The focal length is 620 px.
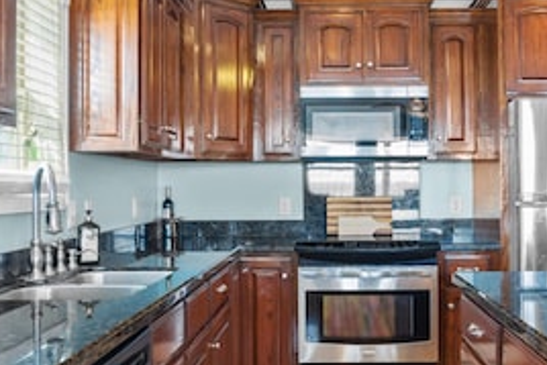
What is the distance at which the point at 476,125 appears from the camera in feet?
11.8

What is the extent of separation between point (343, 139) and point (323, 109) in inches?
8.6

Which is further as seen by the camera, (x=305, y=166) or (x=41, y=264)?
(x=305, y=166)

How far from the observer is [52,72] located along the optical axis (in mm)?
2528

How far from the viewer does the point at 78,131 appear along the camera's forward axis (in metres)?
2.59

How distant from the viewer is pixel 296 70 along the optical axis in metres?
3.68

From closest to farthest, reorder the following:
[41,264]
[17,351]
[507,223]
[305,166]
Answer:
[17,351], [41,264], [507,223], [305,166]

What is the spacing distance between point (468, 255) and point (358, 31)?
56.6 inches

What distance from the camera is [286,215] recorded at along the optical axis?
4073 millimetres

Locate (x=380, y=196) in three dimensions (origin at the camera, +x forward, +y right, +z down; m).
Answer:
(3.98, 0.71, 0.09)

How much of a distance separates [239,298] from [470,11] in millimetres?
2163

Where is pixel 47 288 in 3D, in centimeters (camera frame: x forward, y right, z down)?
(215, -75, 36)

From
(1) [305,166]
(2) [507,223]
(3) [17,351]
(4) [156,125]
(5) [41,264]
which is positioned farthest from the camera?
(1) [305,166]

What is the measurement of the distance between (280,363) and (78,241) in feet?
4.51

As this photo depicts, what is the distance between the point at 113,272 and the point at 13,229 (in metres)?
0.40

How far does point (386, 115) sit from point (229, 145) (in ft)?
3.07

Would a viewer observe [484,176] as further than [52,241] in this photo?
Yes

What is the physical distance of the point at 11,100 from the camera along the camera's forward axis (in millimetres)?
1615

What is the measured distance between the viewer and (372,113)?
360 centimetres

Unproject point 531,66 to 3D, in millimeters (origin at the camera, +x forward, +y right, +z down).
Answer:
(3299, 1437, -645)

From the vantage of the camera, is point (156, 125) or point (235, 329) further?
point (235, 329)

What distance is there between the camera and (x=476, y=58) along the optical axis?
3.61 meters

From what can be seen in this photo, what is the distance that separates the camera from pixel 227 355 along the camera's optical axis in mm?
3084
